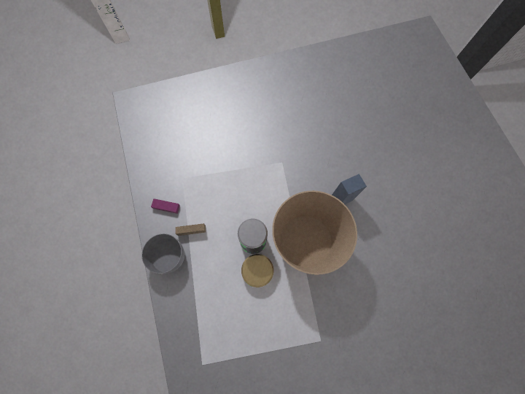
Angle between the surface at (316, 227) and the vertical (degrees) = 90
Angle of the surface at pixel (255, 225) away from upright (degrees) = 89
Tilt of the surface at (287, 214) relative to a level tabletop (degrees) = 80
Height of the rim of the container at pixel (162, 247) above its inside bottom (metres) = 0.056
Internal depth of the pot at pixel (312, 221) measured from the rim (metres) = 0.142
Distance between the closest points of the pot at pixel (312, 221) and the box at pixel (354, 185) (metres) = 0.039
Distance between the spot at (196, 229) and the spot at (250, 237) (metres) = 0.174
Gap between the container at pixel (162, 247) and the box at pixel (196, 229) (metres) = 0.011
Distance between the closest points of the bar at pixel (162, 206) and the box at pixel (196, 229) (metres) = 0.045
